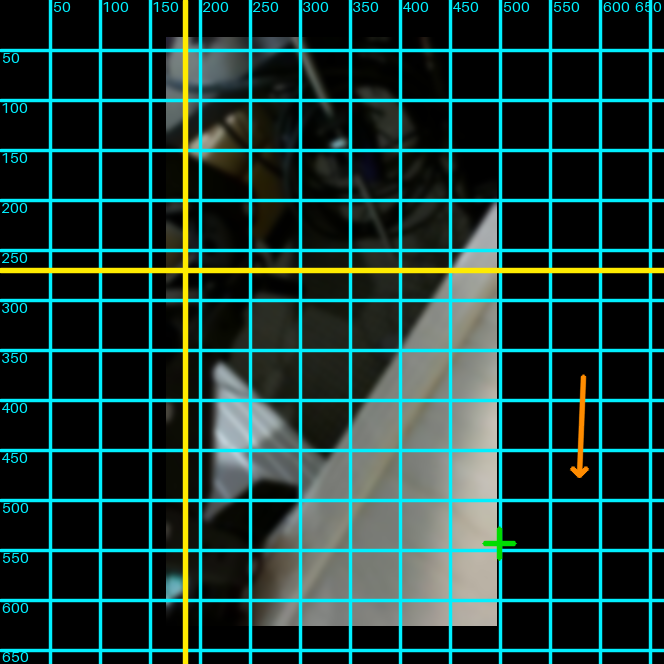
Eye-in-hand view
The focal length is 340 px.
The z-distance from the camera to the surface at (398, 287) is 97.1 cm.
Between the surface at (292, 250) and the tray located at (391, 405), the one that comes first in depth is the tray located at (391, 405).
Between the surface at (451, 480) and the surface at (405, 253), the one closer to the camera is the surface at (451, 480).
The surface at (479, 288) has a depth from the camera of 12.6 cm.
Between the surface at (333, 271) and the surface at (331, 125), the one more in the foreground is the surface at (331, 125).
